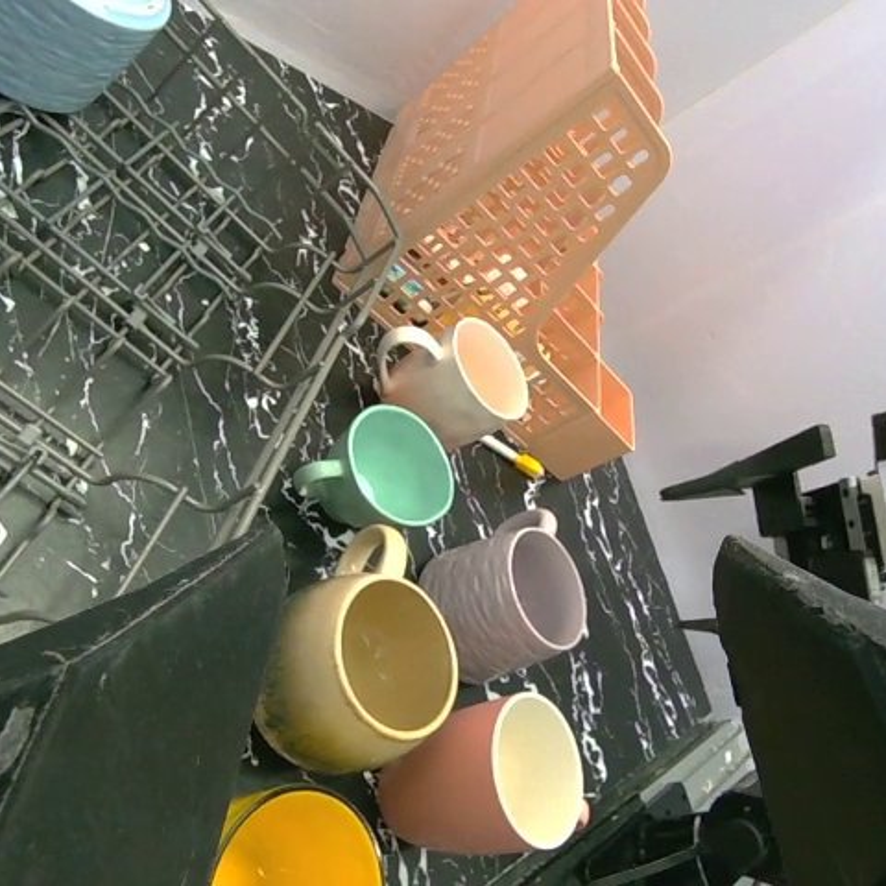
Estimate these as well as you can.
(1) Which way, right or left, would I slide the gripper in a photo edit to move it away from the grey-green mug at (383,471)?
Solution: Right
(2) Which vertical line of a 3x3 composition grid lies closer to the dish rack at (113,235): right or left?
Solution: Left
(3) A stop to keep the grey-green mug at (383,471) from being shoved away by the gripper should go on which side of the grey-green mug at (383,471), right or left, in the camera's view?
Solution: Left
